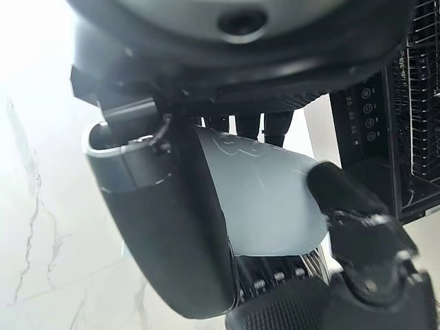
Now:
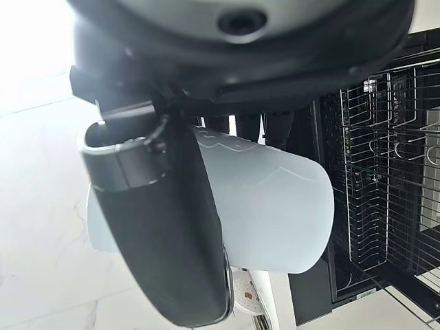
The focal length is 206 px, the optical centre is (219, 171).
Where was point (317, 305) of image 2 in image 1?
hidden
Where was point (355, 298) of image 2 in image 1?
[423, 215]
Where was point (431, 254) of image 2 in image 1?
out of view
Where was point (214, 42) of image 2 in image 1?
on the gripper
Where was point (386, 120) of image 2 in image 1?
out of view
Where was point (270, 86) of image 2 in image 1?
on the gripper
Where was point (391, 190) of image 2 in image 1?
out of view
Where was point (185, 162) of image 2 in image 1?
on the gripper
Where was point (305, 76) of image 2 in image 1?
on the gripper
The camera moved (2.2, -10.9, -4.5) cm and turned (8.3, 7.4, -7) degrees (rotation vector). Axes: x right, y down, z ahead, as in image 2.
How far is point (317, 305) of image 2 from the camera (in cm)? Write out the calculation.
Same point in image 1: hidden, so can't triangulate
Depth ≈ 46.5 cm
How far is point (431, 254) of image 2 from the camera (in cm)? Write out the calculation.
Same point in image 1: out of view, so can't triangulate
Depth ≈ 49.2 cm
